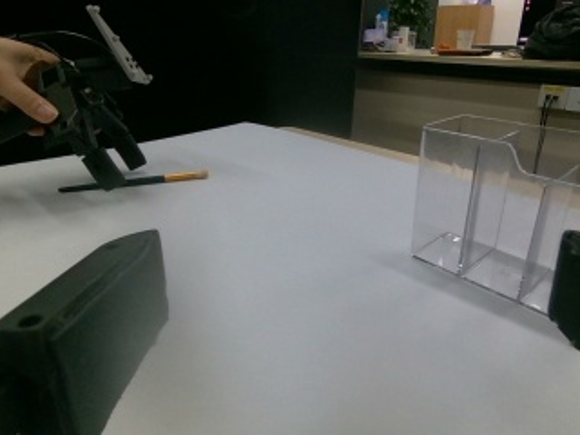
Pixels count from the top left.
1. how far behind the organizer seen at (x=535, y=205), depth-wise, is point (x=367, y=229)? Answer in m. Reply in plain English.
The camera's distance to point (x=367, y=229) is greater than its distance to the organizer seen at (x=535, y=205) by 0.129 metres.
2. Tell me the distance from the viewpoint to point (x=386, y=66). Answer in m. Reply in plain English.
Seen from the camera, point (x=386, y=66) lies at a depth of 1.290 metres.
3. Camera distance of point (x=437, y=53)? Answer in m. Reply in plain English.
The range from the camera to point (x=437, y=53) is 1.574 metres.
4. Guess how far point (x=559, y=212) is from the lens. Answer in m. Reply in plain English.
The z-distance from the camera to point (x=559, y=212) is 0.202 metres.
